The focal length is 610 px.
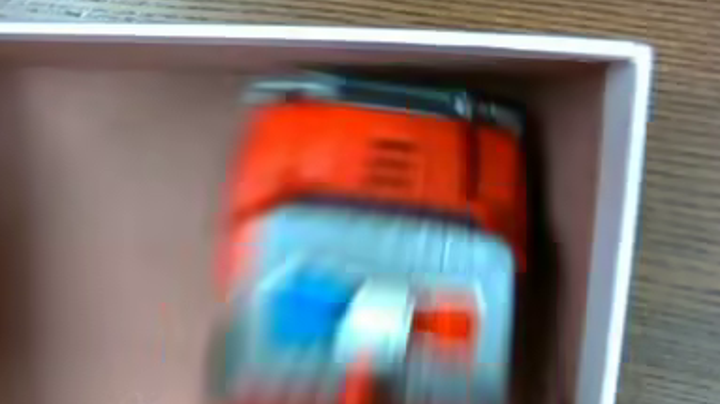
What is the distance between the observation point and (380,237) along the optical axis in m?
0.106

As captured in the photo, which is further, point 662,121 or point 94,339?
point 94,339

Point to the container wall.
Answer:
[623, 258]

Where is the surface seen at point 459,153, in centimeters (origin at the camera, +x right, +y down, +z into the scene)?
(1.9, -0.9, 11.5)

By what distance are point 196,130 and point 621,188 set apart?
0.126 metres

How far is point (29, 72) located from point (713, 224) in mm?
199

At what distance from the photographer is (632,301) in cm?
17.2

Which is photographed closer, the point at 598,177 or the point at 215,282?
the point at 598,177

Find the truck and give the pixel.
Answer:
(375, 258)

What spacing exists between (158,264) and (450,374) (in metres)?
0.112

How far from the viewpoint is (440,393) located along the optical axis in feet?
0.343

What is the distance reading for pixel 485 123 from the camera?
0.392 feet

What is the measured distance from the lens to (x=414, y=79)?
12.5 cm

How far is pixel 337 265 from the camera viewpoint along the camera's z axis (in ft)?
0.345

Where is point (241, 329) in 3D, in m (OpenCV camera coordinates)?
(-0.021, 0.022, 0.105)

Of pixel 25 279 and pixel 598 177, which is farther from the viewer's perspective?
pixel 25 279

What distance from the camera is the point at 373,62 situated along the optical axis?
0.377 ft

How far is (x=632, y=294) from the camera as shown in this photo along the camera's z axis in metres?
0.172

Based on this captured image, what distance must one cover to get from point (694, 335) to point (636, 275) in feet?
0.078
